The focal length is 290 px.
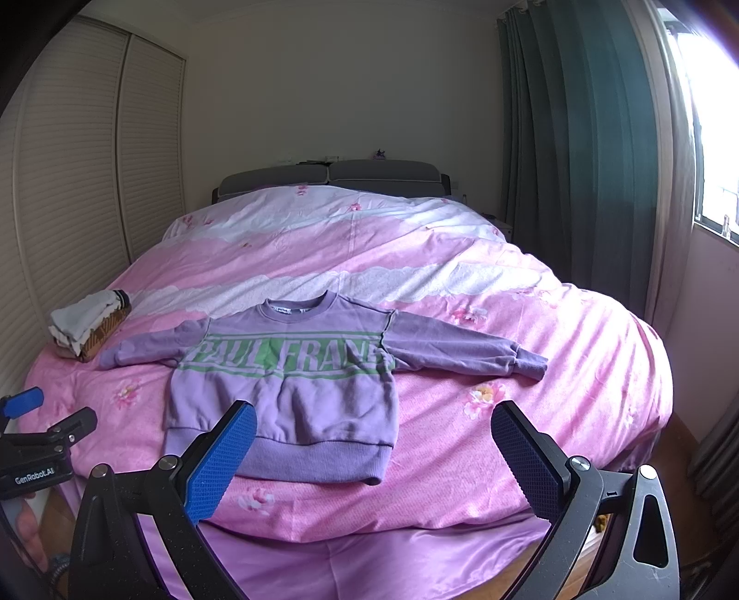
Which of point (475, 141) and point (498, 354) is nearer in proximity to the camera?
point (498, 354)

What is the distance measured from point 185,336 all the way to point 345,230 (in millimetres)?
539

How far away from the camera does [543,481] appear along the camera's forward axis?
6.5cm

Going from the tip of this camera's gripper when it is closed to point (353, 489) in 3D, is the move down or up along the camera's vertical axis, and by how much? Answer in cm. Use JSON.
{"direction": "down", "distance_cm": 17.0}

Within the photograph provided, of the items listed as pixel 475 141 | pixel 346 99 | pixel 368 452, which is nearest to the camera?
pixel 368 452

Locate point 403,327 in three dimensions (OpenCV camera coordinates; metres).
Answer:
(0.058, 0.020, 0.524)

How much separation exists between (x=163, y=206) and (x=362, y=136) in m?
1.774

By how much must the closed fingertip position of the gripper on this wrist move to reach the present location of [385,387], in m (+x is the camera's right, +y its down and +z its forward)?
(0.019, 0.064, 0.264)

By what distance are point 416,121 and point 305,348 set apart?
237.2 centimetres

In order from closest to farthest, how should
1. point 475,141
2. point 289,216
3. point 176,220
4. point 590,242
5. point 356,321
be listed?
point 356,321
point 289,216
point 176,220
point 590,242
point 475,141

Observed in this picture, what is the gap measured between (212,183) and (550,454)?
2.783m

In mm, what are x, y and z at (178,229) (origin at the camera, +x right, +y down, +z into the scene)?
(-930, -421, 1085)

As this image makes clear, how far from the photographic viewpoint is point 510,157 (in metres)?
1.989

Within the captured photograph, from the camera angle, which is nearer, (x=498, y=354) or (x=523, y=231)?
(x=498, y=354)

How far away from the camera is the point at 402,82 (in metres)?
1.832

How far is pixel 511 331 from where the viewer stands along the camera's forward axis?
48.7cm

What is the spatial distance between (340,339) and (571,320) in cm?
48.2

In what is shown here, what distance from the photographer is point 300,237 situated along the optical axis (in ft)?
2.722

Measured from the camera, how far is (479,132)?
2.064m

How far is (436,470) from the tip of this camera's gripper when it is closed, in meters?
0.236

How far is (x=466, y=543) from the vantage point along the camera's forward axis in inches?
9.96

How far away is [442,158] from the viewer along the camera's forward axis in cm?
217.4

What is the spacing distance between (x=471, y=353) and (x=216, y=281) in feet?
2.201

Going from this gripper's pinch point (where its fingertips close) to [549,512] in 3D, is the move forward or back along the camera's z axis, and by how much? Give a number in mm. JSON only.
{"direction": "back", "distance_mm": 72}

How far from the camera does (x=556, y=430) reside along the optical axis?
12.87 inches

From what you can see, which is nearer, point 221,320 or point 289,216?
point 221,320

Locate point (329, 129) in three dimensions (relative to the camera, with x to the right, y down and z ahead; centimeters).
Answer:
(-36.2, -157.7, 200.0)
